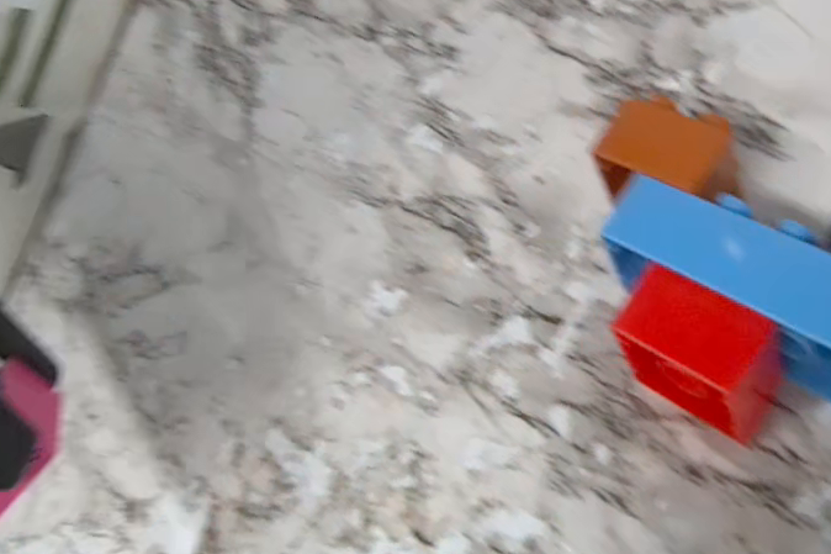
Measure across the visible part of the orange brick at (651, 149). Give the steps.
Real size ≈ 3.5 cm
Opposite edges: (593, 149), (734, 149)
Size in pixels = 734 − 593 = 141 px
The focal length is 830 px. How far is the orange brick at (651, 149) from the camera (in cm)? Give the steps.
Distance = focal length × real size / size in pixels = 830 × 3.5 / 141 = 20.6 cm
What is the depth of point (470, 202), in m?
0.274
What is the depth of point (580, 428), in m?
0.220
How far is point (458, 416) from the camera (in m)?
0.236
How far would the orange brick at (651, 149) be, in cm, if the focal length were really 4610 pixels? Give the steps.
Distance = focal length × real size / size in pixels = 4610 × 3.5 / 141 = 114.4 cm
